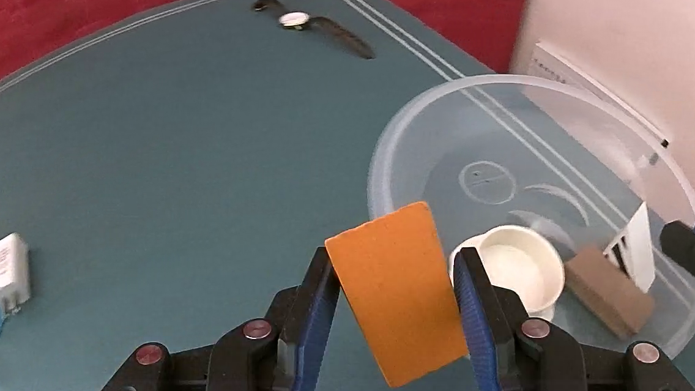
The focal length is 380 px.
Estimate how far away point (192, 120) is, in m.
0.263
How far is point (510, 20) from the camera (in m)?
0.834
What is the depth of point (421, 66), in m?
0.337
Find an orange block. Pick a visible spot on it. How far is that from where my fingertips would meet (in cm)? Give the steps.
Where the fingertips would meet: at (400, 257), depth ≈ 13.1 cm
Orange block: at (389, 263), depth ≈ 10.1 cm
Ahead = object depth - fingertip depth = 10.1 - 13.1 = -3.0 cm
Right of the fingertips ≈ -0.3 cm
Down from the fingertips ≈ -0.6 cm
Distance = √(ahead² + right² + down²) = √((-3.0)² + (-0.3)² + (-0.6)²) = 3.1 cm
